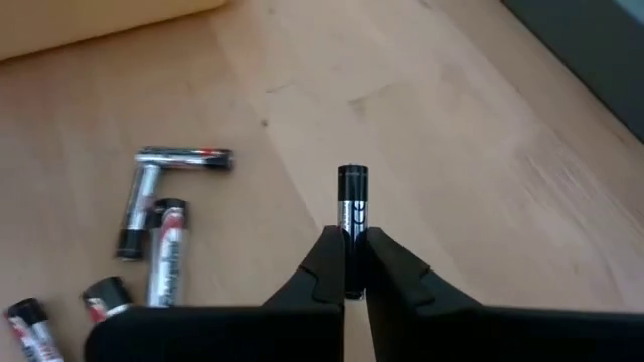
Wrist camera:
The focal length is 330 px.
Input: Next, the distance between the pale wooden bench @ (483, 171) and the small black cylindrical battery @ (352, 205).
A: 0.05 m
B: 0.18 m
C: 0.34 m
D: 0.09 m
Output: D
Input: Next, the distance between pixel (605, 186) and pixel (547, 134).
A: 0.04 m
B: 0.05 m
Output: A
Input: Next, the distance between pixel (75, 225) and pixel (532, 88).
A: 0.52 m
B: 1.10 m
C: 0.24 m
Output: C
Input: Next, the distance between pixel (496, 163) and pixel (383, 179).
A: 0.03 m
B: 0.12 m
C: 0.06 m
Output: C
